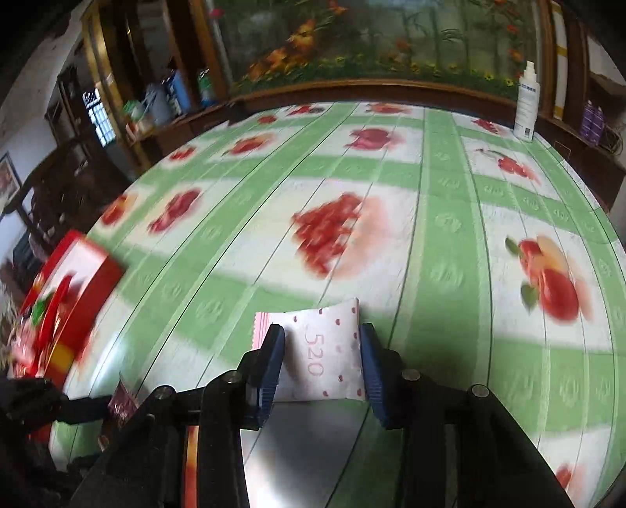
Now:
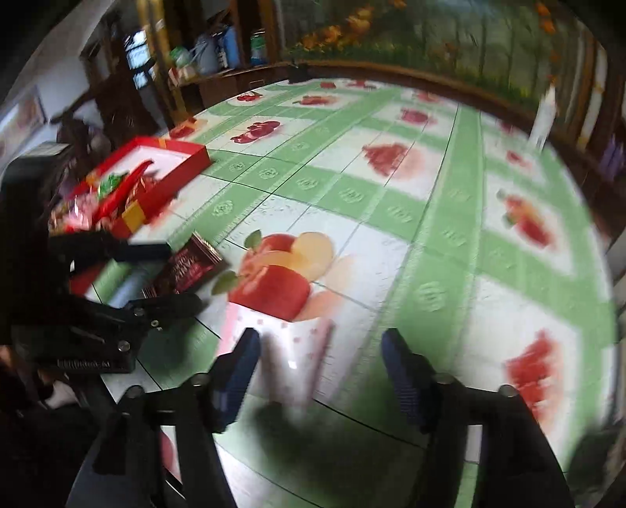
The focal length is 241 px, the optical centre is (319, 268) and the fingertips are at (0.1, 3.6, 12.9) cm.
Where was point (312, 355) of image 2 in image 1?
out of view
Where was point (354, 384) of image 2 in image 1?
out of view
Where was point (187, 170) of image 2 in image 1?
[98, 289]
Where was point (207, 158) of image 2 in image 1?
[117, 267]
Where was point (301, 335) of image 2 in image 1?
out of view
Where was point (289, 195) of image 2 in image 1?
[189, 337]
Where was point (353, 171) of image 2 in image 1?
[274, 274]
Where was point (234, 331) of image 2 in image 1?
out of view
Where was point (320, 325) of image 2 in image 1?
out of view
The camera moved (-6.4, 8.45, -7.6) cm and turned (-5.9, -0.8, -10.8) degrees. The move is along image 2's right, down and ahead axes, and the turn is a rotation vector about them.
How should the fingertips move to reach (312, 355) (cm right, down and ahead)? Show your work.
In image 1: out of view, so can't triangulate
Estimated depth ≈ 13.2 cm
Right of the camera ≈ -0.4 cm
Down from the camera ≈ 5.0 cm
From the fingertips = (right, down, depth) - fingertips = (-0.4, 5.0, 13.2) - (0.1, 3.6, 12.9) = (-0.5, 1.4, 0.3) cm
Between the fingers? maybe
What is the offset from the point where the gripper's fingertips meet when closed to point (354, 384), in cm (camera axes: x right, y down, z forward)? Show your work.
In image 1: out of view, so can't triangulate
Estimated depth ≈ 12.6 cm
Right of the camera ≈ 2.0 cm
Down from the camera ≈ 6.7 cm
From the fingertips = (right, down, depth) - fingertips = (2.0, 6.7, 12.6) - (0.1, 3.6, 12.9) = (1.9, 3.1, -0.3) cm
Between the fingers? no
